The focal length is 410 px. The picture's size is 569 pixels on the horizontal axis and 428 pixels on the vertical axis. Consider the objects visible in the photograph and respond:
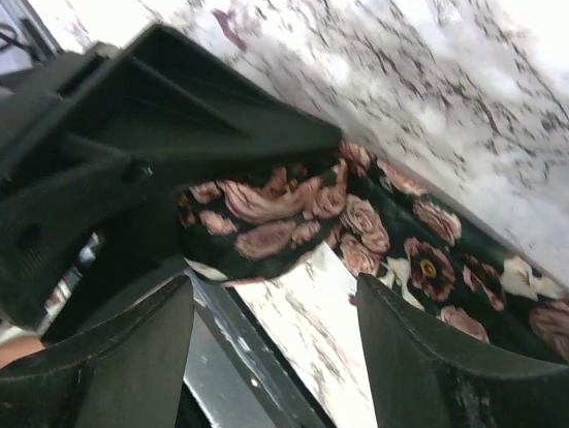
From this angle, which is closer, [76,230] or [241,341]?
[76,230]

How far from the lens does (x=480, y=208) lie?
129 mm

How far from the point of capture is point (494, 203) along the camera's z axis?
124mm

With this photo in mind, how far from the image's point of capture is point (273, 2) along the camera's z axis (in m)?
0.163

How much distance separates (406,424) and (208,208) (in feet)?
0.321

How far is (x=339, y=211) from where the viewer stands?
0.166 meters

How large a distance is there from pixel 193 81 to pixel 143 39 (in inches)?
0.85

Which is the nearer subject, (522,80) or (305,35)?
(522,80)

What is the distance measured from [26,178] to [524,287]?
5.84 inches

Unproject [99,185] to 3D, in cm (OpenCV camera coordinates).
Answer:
(-5.2, -0.8, 11.5)

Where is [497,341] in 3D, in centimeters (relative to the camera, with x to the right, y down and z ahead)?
(7.2, 4.3, 13.4)

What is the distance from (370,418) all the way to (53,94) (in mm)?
246

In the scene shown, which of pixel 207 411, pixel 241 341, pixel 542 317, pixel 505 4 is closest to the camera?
pixel 505 4

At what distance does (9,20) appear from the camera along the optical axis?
594mm

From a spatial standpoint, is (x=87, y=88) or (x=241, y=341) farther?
(x=241, y=341)

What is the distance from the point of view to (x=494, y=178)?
0.121 m

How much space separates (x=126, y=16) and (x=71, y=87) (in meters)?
0.179

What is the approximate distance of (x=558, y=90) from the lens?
0.324 feet

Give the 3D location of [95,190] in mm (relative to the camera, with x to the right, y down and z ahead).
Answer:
(-53, -6, 115)

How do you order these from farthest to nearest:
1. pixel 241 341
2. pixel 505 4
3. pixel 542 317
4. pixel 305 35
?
pixel 241 341 → pixel 305 35 → pixel 542 317 → pixel 505 4

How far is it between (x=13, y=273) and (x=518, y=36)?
0.145 meters

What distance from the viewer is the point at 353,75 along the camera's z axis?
147 mm

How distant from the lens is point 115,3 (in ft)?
0.934
